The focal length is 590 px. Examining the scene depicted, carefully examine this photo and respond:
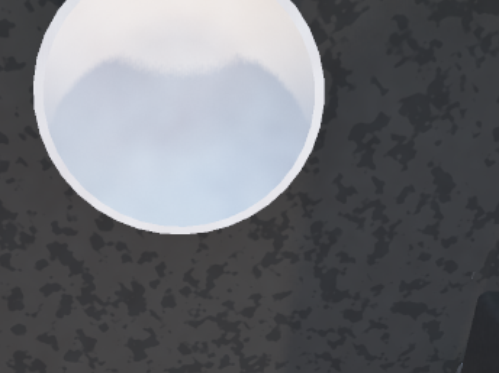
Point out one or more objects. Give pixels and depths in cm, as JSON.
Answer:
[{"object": "bowl", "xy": [178, 91], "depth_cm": 20.9}]

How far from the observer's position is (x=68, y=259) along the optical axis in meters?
0.234

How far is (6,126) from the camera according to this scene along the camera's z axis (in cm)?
21.0

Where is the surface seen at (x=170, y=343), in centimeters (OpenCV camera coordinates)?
(-3.4, 6.9, 25.5)

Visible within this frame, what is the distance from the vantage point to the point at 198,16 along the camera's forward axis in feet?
0.654

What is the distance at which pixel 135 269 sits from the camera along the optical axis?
0.239 metres

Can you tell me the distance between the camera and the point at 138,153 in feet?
0.702

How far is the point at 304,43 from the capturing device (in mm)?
186

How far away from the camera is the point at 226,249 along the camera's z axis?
240 mm

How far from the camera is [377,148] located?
0.231m

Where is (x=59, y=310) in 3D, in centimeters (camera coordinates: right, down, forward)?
(-8.0, 5.2, 24.2)
